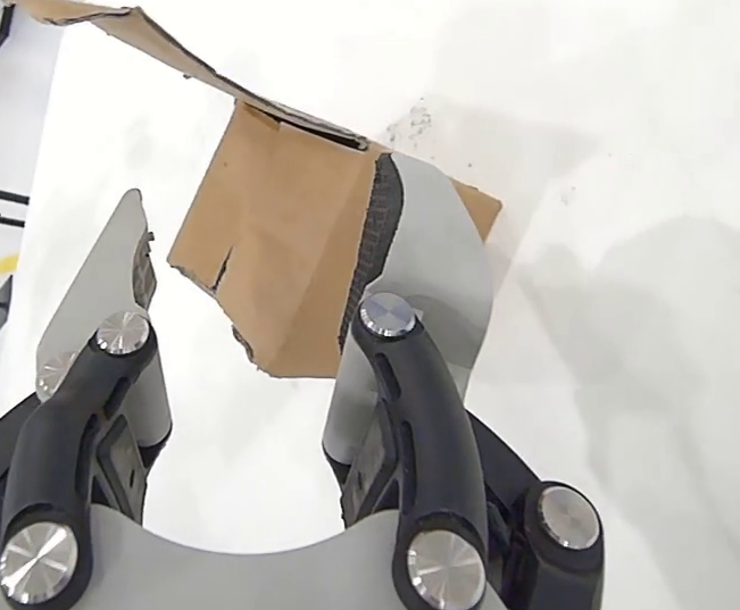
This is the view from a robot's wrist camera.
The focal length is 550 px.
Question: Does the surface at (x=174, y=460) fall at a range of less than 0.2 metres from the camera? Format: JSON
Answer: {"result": false}

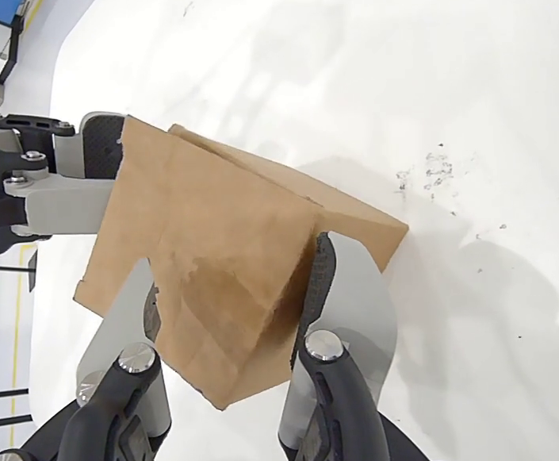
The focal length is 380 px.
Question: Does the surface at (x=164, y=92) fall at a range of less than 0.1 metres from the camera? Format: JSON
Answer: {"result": false}

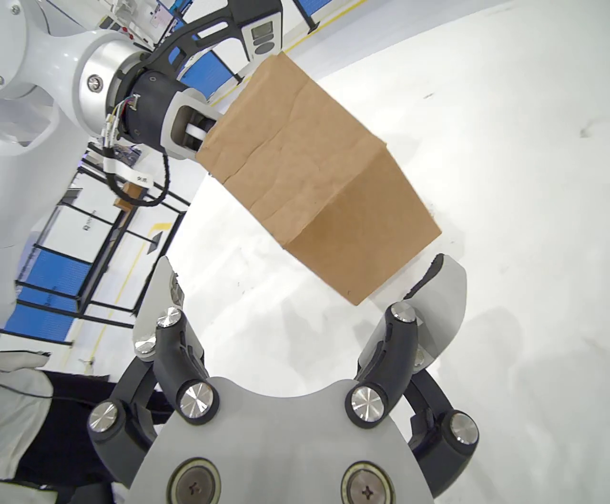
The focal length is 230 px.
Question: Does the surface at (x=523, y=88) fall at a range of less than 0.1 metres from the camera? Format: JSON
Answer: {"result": false}

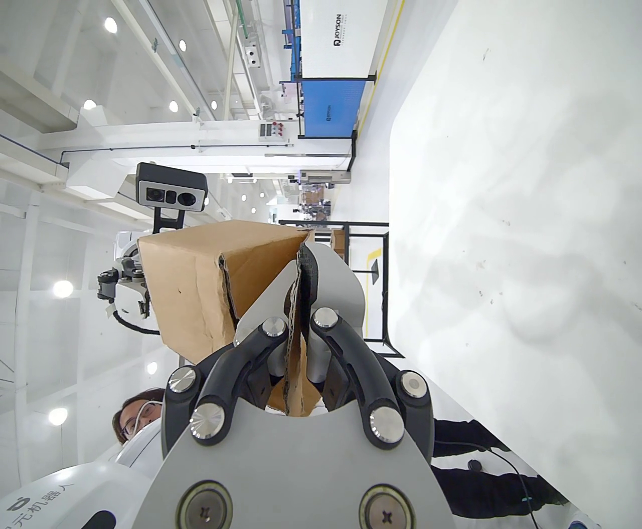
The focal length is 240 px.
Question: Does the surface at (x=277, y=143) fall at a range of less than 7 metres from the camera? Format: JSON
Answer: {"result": true}

